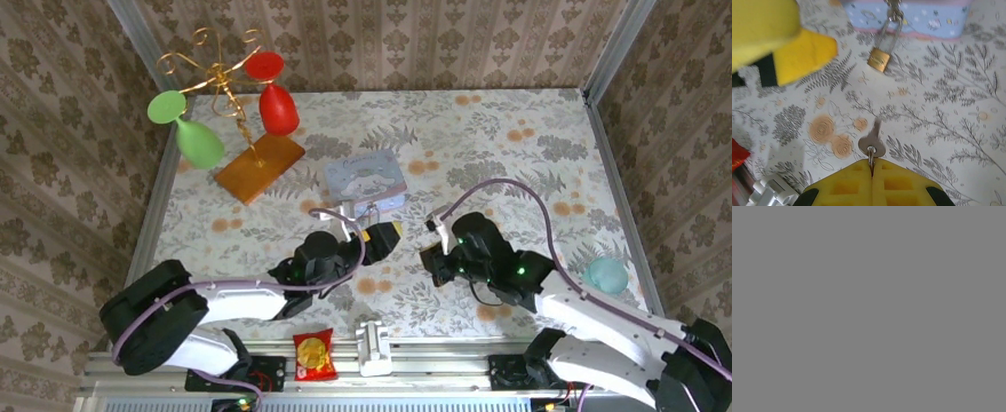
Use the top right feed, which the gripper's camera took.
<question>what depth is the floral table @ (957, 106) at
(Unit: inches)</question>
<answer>8.1 in</answer>
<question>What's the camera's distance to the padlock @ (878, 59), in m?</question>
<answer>0.238 m</answer>
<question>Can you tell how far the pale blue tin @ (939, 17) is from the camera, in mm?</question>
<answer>205 mm</answer>
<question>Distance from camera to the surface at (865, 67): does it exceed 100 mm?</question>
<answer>yes</answer>
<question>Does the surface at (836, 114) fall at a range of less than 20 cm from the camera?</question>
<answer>no</answer>
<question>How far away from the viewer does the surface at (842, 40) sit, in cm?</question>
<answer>29.0 cm</answer>
